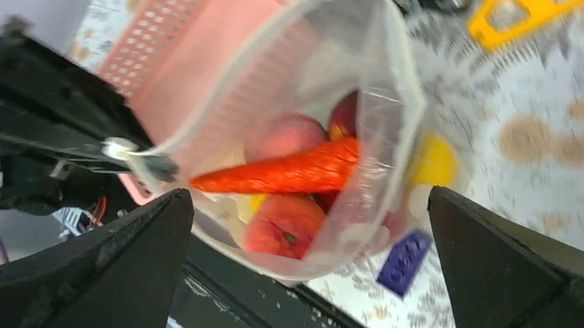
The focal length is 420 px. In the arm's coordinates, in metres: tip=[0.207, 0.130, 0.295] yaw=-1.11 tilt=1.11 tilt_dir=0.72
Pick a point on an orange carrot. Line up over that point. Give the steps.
Orange carrot: at (315, 170)
Spot straight below the gripper: (390, 199)
Gap right in the picture ~ -0.060 m
Gap up in the picture ~ 0.022 m
Picture right, in the arm's axes = (cos(yaw), sin(yaw)) = (cos(-1.11), sin(-1.11)) = (0.445, -0.896)
Picture up, in the arm's axes = (-sin(yaw), cos(yaw)) = (0.896, 0.445)
Move = gap right * picture right + gap up * picture up = -0.060 * (0.445, -0.896) + 0.022 * (0.896, 0.445) = (-0.007, 0.064) m
Goal = tip + move = (0.207, 0.130) + (-0.007, 0.064) = (0.200, 0.194) m
Length of the move = sqrt((-0.007)**2 + 0.064**2) = 0.064 m
Lined up to begin with (within 0.02 m)? 0.064 >= 0.02, so no
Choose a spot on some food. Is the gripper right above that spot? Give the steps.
Food: at (292, 135)
Spot straight below the gripper: (390, 199)
Gap right in the picture ~ -0.084 m
Gap up in the picture ~ 0.049 m
Picture right, in the arm's axes = (cos(yaw), sin(yaw)) = (cos(-1.11), sin(-1.11)) = (0.445, -0.896)
Picture up, in the arm's axes = (-sin(yaw), cos(yaw)) = (0.896, 0.445)
Move = gap right * picture right + gap up * picture up = -0.084 * (0.445, -0.896) + 0.049 * (0.896, 0.445) = (0.007, 0.097) m
Goal = tip + move = (0.207, 0.130) + (0.007, 0.097) = (0.214, 0.227) m
Length of the move = sqrt(0.007**2 + 0.097**2) = 0.097 m
Lined up (within 0.02 m)? 0.097 >= 0.02, so no
